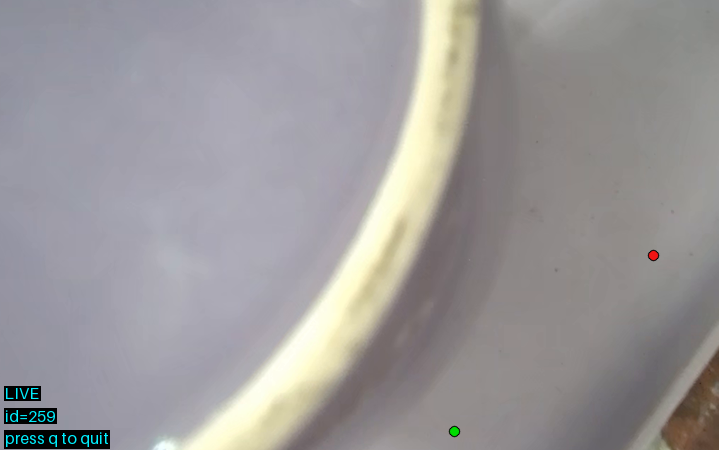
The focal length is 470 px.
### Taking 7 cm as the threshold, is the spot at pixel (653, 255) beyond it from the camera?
yes

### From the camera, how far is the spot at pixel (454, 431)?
11.0 cm

